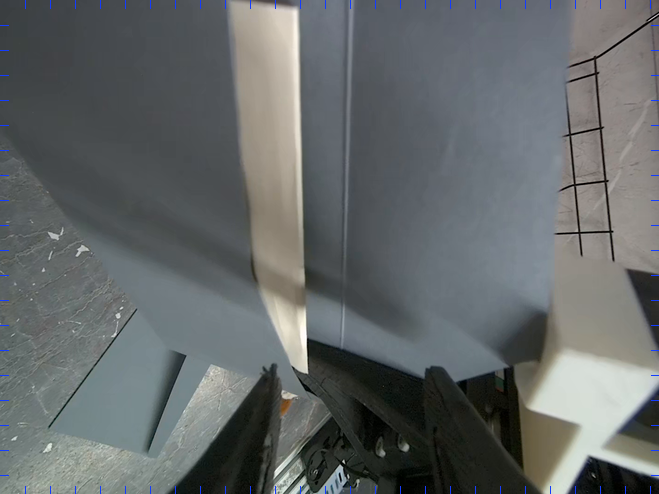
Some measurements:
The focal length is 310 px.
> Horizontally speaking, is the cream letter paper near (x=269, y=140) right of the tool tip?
no
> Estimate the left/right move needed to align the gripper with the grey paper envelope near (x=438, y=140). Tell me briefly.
Around 1.5 centimetres to the right.
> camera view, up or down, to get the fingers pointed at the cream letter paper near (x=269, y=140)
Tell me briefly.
Up, as the camera sees it.
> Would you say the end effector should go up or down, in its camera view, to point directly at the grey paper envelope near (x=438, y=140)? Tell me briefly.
That's a move up.
